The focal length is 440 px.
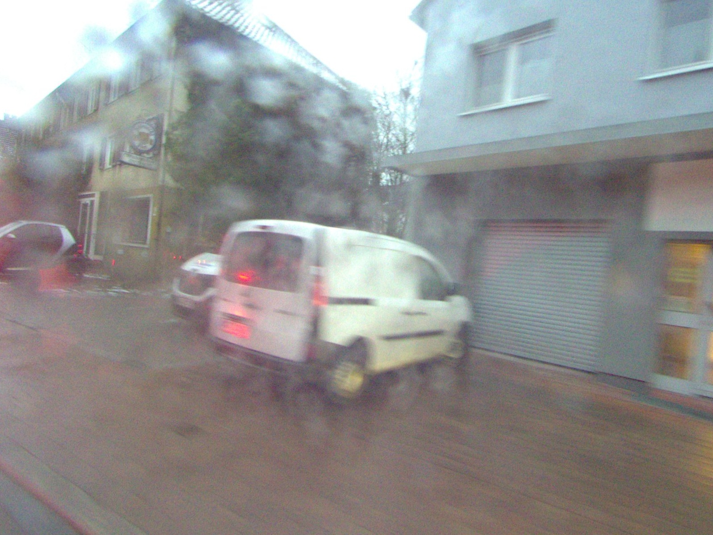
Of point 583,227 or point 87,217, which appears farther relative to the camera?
point 87,217

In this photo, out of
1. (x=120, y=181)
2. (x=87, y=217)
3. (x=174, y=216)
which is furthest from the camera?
(x=87, y=217)

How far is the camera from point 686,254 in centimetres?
594

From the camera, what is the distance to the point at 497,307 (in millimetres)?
7893

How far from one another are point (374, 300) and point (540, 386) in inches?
149

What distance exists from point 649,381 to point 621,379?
33 cm

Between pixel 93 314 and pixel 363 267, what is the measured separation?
6043 millimetres

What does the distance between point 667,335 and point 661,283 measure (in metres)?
0.72

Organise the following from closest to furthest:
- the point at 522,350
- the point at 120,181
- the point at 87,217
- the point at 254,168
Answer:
the point at 522,350 < the point at 254,168 < the point at 120,181 < the point at 87,217

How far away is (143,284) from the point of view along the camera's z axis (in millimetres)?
12751

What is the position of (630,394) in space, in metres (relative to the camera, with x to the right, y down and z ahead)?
(3.71, 1.65, 5.89)

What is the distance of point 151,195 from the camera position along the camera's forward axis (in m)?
13.6

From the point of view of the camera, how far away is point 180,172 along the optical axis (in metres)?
13.4

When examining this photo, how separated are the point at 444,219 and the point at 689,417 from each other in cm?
471

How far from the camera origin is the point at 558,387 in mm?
6032

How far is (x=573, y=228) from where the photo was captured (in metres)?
7.12

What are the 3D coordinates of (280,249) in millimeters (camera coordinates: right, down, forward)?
(-763, -174, 4438)

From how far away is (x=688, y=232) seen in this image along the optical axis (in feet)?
18.9

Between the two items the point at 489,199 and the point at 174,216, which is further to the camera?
the point at 174,216

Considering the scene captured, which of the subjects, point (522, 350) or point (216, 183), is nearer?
point (522, 350)

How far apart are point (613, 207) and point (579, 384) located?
2.52m

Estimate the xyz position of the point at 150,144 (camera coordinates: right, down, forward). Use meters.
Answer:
(-6.05, -3.47, 13.08)

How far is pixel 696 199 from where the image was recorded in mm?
5740
